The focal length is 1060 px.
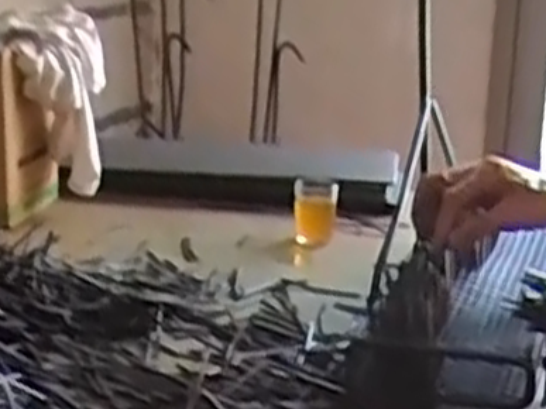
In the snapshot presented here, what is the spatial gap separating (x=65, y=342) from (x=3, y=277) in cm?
8.6

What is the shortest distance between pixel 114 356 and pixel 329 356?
0.694ft

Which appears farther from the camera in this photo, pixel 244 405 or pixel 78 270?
pixel 78 270

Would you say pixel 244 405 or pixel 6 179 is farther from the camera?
pixel 6 179

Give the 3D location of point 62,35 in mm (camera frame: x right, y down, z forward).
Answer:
(-283, -227, 1416)

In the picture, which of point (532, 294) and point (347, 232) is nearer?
point (532, 294)

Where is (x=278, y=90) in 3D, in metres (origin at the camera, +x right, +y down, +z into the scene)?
(0.011, -0.227, 2.120)

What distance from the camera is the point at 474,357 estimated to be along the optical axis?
82.4 cm

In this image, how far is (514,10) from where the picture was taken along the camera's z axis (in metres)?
2.480

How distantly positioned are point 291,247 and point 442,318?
0.551m

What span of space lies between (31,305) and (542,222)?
1.560ft

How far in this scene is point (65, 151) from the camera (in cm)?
150.1

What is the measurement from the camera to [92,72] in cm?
146.4

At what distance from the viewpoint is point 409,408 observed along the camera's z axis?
0.871 m

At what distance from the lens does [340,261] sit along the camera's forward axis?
55.84 inches

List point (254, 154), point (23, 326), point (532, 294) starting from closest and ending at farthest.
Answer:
point (532, 294)
point (23, 326)
point (254, 154)

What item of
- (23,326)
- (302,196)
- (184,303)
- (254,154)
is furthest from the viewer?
(254,154)

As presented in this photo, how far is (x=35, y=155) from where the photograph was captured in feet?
4.899

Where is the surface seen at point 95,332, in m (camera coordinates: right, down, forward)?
(-0.176, 0.126, 1.037)

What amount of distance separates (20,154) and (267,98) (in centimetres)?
77.9

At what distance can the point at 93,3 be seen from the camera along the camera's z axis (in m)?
2.290

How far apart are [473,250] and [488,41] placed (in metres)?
1.776

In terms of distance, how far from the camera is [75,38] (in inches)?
56.22
